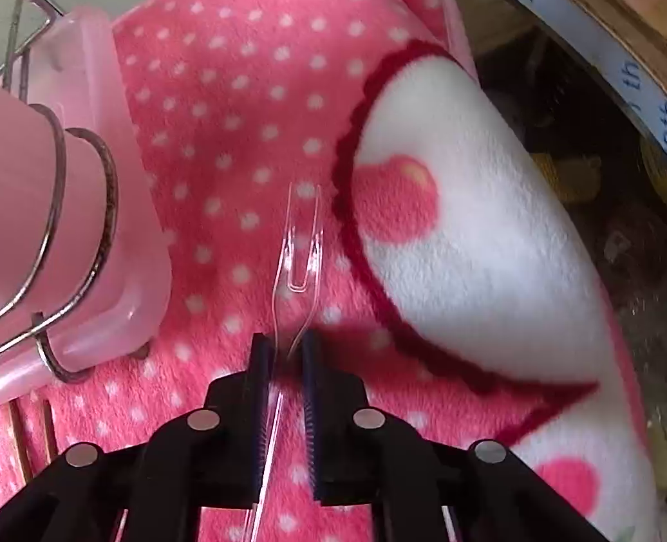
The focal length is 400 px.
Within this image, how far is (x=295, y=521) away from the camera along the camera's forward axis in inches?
4.47

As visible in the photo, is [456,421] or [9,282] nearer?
[9,282]

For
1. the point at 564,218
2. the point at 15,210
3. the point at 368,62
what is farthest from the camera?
the point at 368,62

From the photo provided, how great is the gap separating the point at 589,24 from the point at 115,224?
7.67 inches

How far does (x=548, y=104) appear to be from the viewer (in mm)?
433

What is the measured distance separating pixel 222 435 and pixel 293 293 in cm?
5.9

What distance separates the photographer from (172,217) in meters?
0.143

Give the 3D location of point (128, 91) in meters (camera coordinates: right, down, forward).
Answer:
(-0.095, -0.085, 0.155)

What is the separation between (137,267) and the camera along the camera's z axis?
105 millimetres

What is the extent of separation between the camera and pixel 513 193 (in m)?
0.112

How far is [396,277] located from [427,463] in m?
0.064

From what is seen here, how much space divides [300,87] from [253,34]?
0.125 ft

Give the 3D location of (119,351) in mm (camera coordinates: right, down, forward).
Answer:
(-66, 26, 109)

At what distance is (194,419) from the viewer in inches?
3.11

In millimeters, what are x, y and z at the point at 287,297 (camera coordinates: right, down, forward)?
(-15, 9, 130)

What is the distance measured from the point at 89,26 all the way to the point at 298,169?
4.94 inches

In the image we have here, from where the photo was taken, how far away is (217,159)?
142 mm

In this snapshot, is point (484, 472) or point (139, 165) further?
point (139, 165)

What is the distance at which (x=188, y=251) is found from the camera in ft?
0.458

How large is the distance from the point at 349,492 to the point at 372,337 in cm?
5.7

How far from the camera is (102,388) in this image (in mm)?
138

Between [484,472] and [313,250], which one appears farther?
[313,250]

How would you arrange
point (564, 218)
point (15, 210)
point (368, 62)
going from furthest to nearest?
point (368, 62), point (564, 218), point (15, 210)
